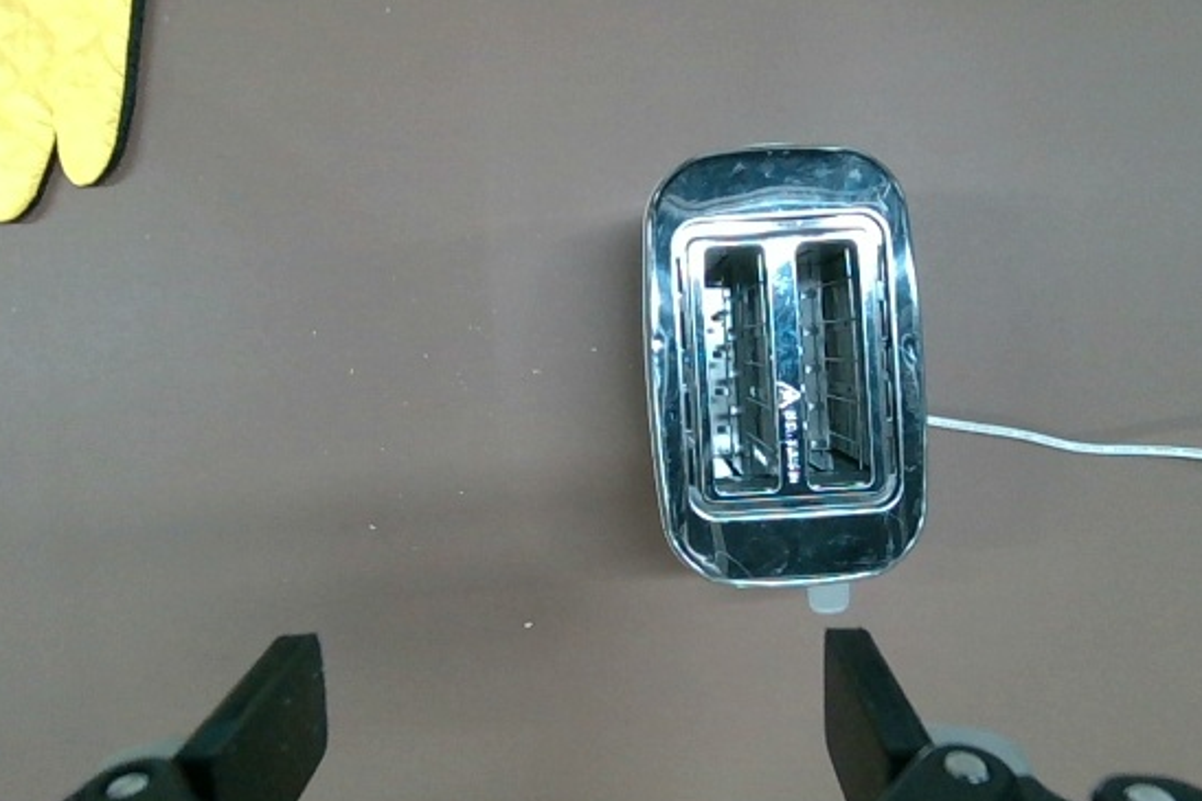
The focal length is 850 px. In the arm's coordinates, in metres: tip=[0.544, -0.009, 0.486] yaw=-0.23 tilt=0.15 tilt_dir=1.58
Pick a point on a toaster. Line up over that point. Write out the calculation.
Toaster: pixel (788, 391)
Where the gripper would land: (634, 432)
Gap right in the picture ≈ 0.092 m
Gap up in the picture ≈ 0.036 m
Picture right, in the arm's axes = (cos(yaw), sin(yaw)) = (cos(-0.23), sin(-0.23)) = (0.974, -0.228)
Picture up, in the arm's axes = (-sin(yaw), cos(yaw)) = (0.228, 0.974)
Move = gap right * picture right + gap up * picture up = 0.092 * (0.974, -0.228) + 0.036 * (0.228, 0.974) = (0.098, 0.014) m
Goal = tip + move = (0.544, -0.009) + (0.098, 0.014) = (0.642, 0.005) m
Length of the move = sqrt(0.098^2 + 0.014^2) = 0.099 m
Already lined up (within 0.02 m)? 0.099 >= 0.02, so no
